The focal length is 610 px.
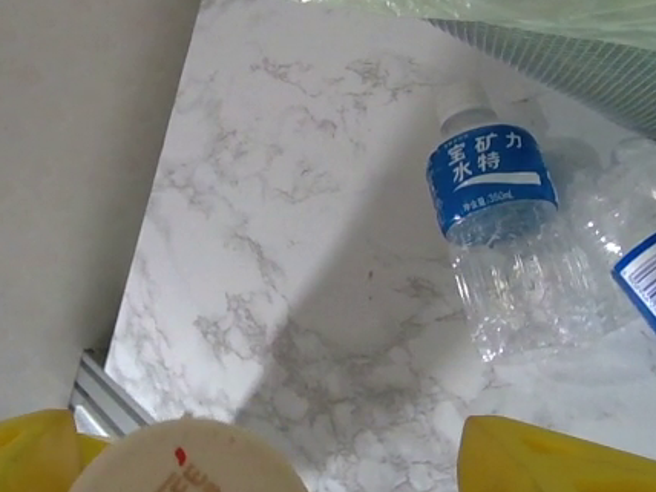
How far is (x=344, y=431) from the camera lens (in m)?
0.44

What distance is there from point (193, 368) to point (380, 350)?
23.1cm

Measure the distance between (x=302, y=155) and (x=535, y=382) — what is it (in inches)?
10.48

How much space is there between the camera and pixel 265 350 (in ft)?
1.69

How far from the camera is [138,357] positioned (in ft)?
2.17

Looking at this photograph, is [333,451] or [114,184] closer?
[333,451]

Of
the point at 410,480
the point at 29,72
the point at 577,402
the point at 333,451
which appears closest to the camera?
the point at 577,402

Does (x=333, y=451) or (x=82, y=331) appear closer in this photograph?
(x=333, y=451)

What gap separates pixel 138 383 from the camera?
65.1cm

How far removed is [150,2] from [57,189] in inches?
10.32

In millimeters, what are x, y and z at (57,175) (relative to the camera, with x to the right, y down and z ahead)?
(-321, -83, 683)

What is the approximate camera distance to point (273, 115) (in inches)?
21.99

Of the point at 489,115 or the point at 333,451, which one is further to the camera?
the point at 333,451

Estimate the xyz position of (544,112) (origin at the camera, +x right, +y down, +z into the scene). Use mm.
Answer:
(129, -81, 372)

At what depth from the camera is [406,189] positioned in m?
0.44

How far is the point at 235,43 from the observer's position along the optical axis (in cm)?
62.7

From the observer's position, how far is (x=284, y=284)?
0.51m

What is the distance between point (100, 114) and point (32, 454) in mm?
702

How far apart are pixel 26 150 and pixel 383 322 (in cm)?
47.1

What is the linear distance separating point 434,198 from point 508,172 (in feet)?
0.15

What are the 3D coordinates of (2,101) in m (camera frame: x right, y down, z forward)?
(-0.359, -0.159, 0.624)

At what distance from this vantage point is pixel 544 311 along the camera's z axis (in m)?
0.35

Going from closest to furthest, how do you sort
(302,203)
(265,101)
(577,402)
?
(577,402) < (302,203) < (265,101)
